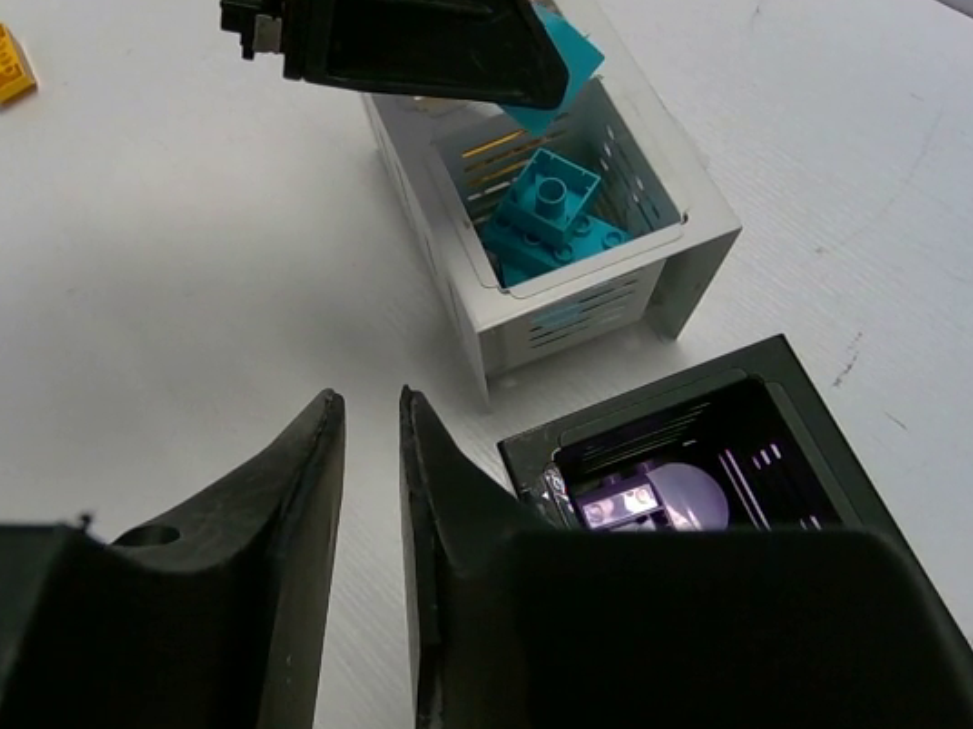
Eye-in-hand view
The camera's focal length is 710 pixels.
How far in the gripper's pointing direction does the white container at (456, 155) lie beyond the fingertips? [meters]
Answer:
That'd be 0.173m.
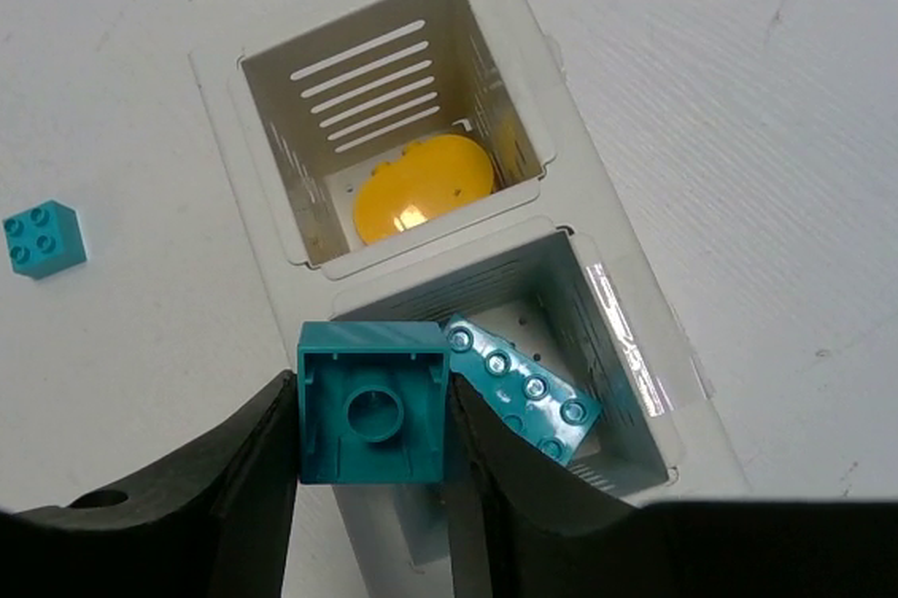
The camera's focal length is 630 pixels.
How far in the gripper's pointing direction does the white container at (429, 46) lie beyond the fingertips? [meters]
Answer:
That'd be 0.141m.
